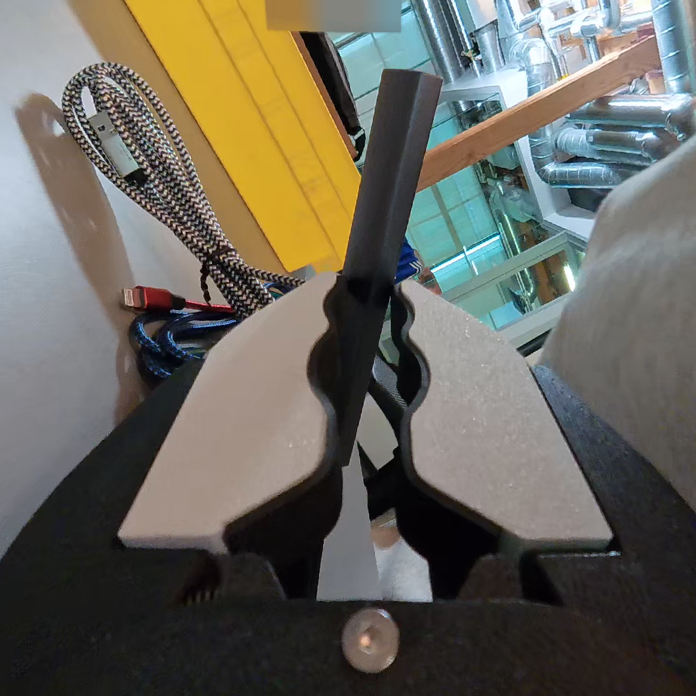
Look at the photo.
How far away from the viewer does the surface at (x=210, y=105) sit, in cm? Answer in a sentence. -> The distance between the lens and the surface at (x=210, y=105) is 39.0 cm.
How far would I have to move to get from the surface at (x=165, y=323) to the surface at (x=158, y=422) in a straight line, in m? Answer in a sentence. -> The distance of the surface at (x=165, y=323) from the surface at (x=158, y=422) is about 0.101 m.
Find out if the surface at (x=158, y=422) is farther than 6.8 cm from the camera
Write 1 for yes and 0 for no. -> 1
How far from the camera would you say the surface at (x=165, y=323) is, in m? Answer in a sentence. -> The depth of the surface at (x=165, y=323) is 0.178 m.
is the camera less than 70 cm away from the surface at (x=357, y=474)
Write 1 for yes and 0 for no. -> 1
